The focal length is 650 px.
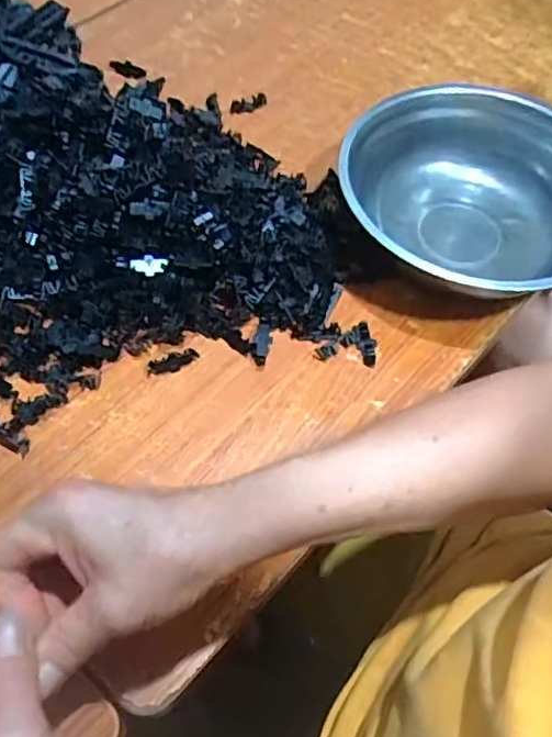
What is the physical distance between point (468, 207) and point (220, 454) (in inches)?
11.89

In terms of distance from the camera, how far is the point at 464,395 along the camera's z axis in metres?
0.337

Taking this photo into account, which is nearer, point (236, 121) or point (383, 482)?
point (383, 482)

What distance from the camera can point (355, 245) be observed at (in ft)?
1.690

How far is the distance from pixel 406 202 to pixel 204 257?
0.606ft

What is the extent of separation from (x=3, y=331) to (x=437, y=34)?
1.722 feet

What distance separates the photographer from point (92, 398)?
42.9 cm

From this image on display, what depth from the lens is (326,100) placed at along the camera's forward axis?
618 millimetres

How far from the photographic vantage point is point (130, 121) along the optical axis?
46.9cm

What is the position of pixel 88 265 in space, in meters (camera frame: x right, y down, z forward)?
(-0.133, -0.070, 0.451)

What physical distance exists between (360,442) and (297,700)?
671 millimetres

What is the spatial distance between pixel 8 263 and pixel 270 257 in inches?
7.40

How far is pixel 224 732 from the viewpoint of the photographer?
0.820 meters

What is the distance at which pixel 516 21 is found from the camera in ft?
2.357

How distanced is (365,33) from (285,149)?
209mm

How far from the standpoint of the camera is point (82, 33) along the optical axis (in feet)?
2.172

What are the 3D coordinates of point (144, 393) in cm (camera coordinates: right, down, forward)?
(-9.1, 1.9, 43.3)

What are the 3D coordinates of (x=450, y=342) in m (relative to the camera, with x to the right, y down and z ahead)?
(0.124, -0.017, 0.476)

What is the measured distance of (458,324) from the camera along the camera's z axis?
48.4 cm
